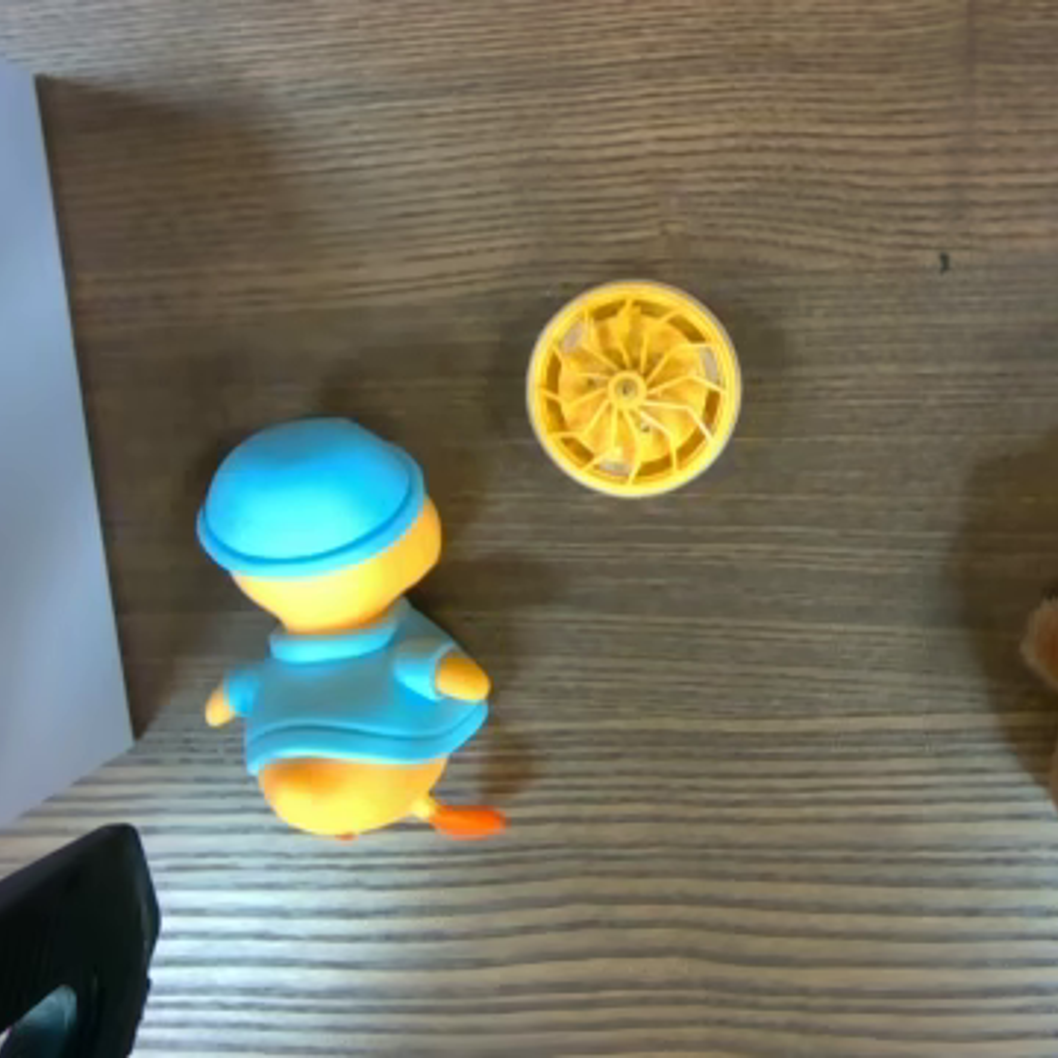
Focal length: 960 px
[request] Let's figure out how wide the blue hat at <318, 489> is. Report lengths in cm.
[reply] 5.0 centimeters
